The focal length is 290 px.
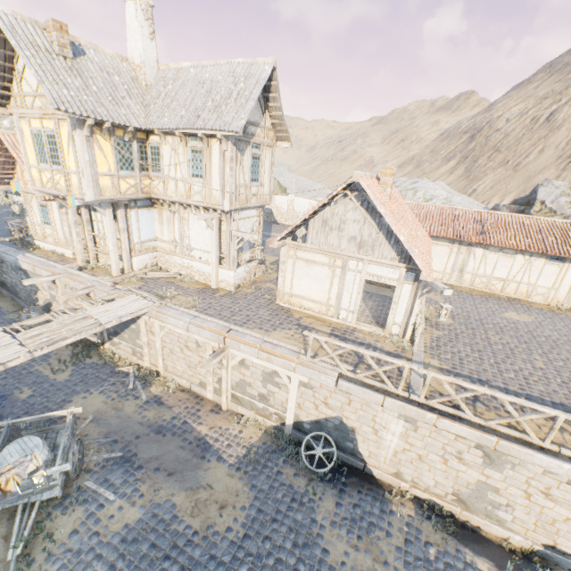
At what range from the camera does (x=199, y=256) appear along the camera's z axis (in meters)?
14.9

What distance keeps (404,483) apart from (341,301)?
257 inches

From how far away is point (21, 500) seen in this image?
747 cm

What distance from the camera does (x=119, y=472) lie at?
29.3ft

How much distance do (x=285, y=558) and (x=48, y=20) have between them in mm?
18871

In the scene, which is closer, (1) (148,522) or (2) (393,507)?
(1) (148,522)

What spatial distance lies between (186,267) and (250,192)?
5238mm

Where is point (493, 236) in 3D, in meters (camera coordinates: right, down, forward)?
(12.05, -2.81, 16.52)

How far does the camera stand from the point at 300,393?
992 centimetres

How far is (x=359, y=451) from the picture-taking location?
31.5 feet

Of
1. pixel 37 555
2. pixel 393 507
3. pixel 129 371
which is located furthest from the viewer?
pixel 129 371

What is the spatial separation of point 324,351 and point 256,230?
8.19 meters

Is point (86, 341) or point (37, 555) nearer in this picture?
point (37, 555)

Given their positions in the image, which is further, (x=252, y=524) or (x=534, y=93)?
(x=534, y=93)

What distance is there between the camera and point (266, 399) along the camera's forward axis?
35.2 feet

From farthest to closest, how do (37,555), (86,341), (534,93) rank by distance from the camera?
(534,93) → (86,341) → (37,555)

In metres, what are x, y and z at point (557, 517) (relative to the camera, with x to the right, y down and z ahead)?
(7.11, 6.08, 7.47)

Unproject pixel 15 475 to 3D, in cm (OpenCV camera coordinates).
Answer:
(-552, 388, 584)

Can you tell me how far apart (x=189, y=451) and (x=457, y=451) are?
8396mm

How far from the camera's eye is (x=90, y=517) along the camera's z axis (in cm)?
779

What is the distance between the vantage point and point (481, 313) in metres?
14.6

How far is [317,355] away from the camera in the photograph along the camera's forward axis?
9906 mm

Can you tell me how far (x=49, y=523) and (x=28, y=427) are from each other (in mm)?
3950
